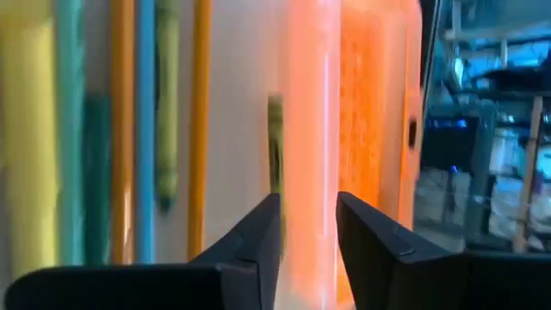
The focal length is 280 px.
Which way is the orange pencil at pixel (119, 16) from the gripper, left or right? Left, judging by the image.
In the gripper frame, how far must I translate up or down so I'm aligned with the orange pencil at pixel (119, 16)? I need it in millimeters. It's 68mm up in the gripper's frame.
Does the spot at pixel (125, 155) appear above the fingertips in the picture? Yes.
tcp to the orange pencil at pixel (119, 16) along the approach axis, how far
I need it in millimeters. 15mm ahead.
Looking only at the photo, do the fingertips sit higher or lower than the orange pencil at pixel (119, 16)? In the photo, the fingertips appear lower than the orange pencil at pixel (119, 16).
